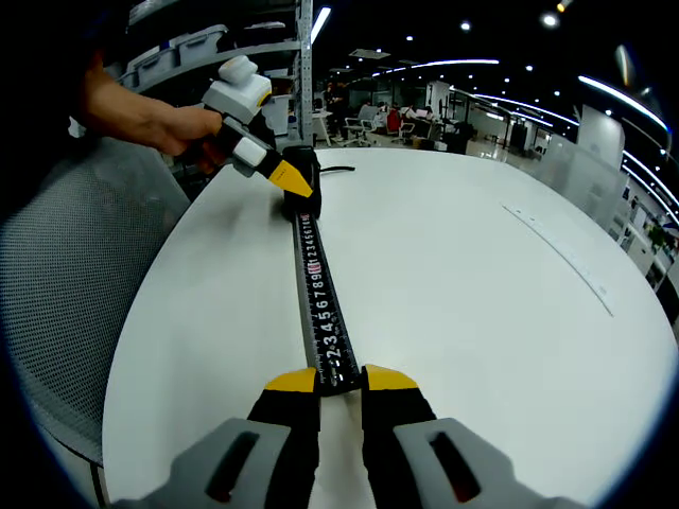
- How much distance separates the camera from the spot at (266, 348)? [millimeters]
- Approx. 144 millimeters.
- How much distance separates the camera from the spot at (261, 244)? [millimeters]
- Approx. 238 millimeters.
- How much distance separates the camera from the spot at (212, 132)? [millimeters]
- Approx. 187 millimeters.
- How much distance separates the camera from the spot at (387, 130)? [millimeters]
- Approx. 4433 millimeters.
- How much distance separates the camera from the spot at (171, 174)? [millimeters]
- Approx. 300 millimeters.
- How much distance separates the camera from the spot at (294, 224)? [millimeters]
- Approx. 251 millimeters.
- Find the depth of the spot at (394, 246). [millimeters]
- Approx. 237 millimeters.
